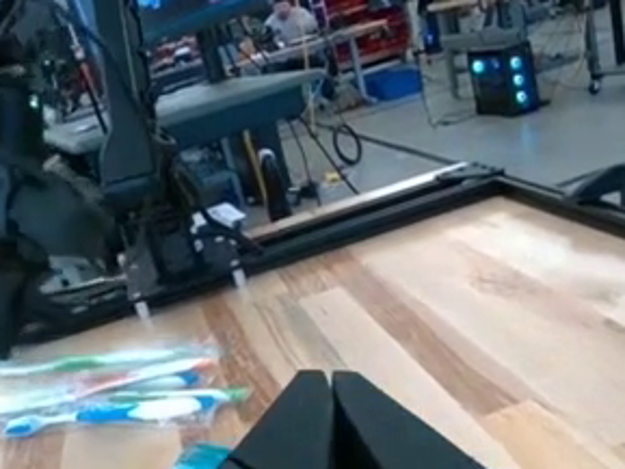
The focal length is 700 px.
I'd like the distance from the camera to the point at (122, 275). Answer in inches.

31.2

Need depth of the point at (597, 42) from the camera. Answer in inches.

214.2

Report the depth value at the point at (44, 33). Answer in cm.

54.8

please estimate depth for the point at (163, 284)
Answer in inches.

29.1

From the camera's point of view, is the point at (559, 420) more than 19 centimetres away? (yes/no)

Yes

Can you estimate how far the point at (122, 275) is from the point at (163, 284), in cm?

7.9

